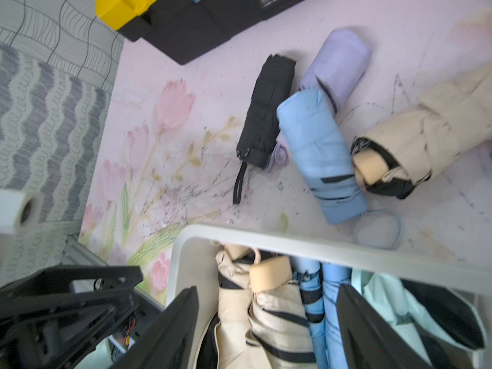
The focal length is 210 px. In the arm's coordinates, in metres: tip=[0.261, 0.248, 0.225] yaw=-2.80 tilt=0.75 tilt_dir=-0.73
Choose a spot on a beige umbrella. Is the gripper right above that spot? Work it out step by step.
Beige umbrella: pixel (466, 112)
Going straight down, the gripper lands at: (328, 247)
Gap right in the image ≈ 0.140 m
Gap up in the image ≈ 0.129 m
Image right, in the arm's axes = (cos(yaw), sin(yaw)) = (cos(-2.80), sin(-2.80)) = (-0.942, -0.335)
Image up, in the arm's axes = (-sin(yaw), cos(yaw)) = (0.335, -0.942)
Move = gap right · image right + gap up · image up = 0.140 · (-0.942, -0.335) + 0.129 · (0.335, -0.942) = (-0.089, -0.168) m
Target = tip + move = (0.261, 0.248) + (-0.089, -0.168) = (0.172, 0.080) m
Length of the move = √((-0.089)² + (-0.168)²) = 0.190 m
Lined up (within 0.02 m)? 0.190 ≥ 0.02, so no
